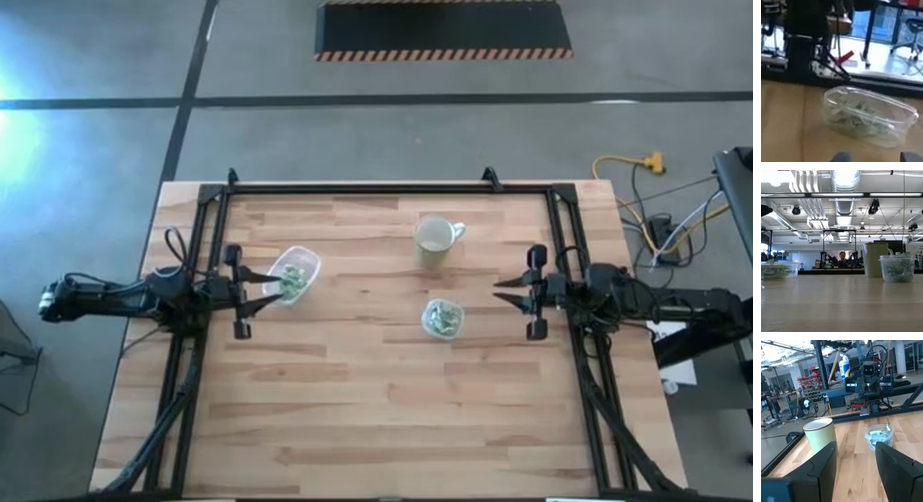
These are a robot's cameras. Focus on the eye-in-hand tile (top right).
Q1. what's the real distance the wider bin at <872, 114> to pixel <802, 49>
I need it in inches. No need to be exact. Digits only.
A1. 10

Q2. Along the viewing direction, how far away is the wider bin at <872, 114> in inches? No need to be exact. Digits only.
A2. 21

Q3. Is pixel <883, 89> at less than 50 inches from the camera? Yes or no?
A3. Yes

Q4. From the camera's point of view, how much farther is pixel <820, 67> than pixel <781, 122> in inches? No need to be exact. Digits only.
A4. 9

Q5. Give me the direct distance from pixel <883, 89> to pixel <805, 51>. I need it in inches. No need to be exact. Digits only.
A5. 7

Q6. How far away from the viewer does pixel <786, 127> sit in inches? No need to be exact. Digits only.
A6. 22

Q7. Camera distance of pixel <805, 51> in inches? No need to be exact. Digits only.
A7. 29

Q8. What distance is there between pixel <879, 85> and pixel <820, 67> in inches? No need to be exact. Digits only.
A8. 5

